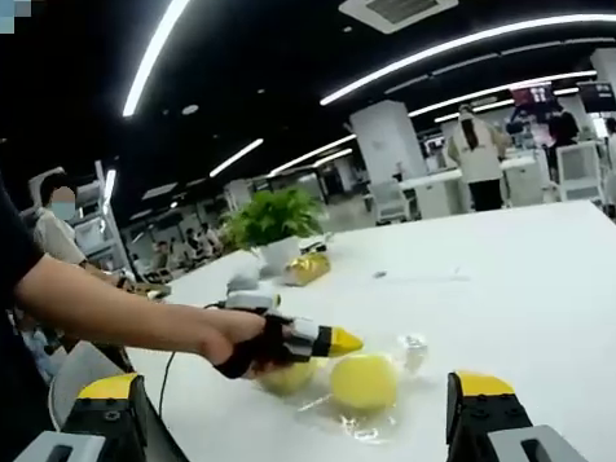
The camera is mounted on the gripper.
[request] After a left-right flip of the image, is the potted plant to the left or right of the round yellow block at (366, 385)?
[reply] right
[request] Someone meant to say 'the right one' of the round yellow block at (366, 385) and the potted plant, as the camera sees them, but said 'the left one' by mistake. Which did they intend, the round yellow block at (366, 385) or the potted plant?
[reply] the round yellow block
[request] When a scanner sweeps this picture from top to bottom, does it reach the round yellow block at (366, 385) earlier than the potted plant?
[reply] no
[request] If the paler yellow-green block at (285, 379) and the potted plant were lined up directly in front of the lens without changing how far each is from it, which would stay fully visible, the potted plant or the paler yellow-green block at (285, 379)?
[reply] the paler yellow-green block
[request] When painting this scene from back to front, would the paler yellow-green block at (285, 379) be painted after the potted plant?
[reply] yes
